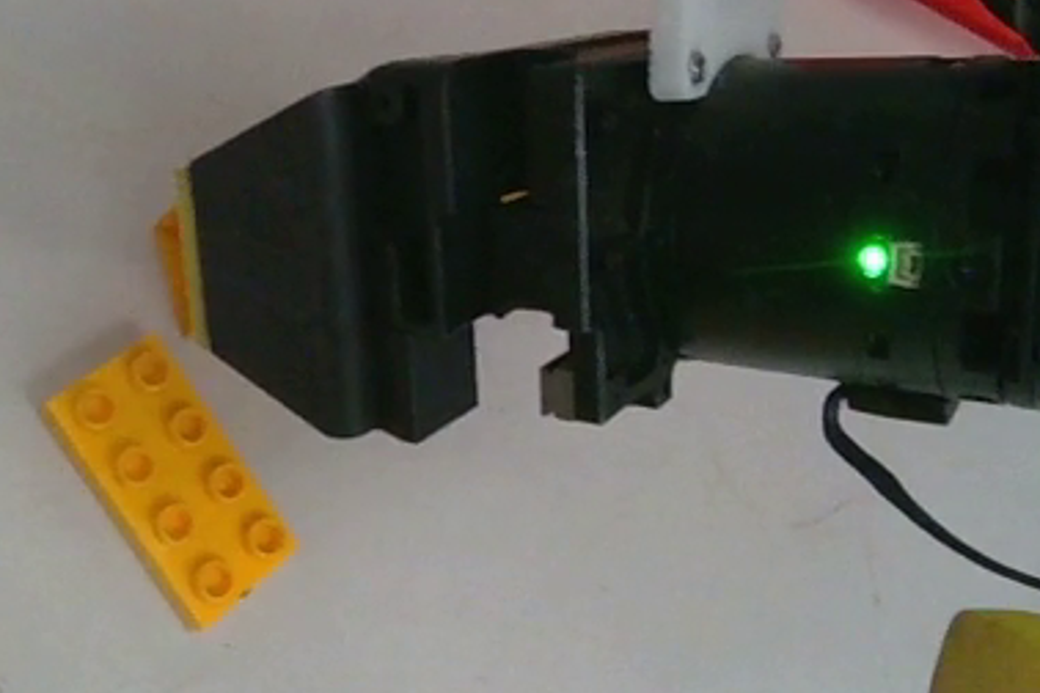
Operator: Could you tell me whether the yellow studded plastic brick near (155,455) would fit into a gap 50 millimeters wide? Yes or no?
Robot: Yes
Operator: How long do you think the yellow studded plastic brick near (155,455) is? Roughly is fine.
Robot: 63 millimeters
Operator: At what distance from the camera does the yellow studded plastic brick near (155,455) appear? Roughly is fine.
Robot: 252 millimeters
